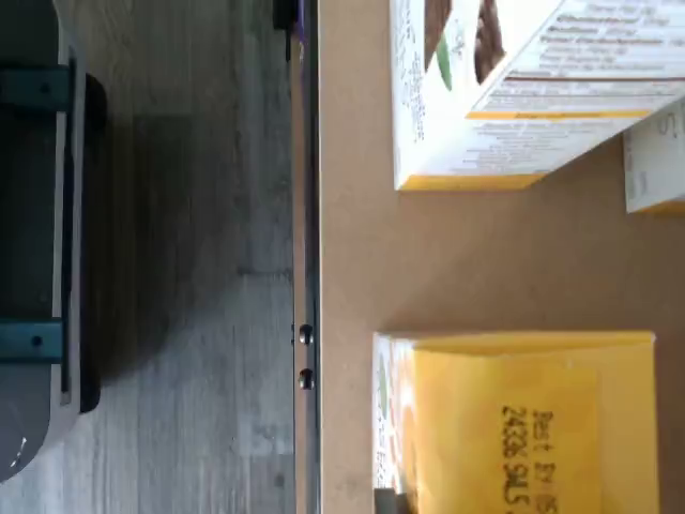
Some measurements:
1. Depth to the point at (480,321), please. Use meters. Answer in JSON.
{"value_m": 0.251}
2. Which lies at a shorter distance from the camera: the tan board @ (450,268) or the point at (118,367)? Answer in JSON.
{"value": "tan board @ (450,268)"}
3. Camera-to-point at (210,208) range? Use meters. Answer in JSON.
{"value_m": 0.968}
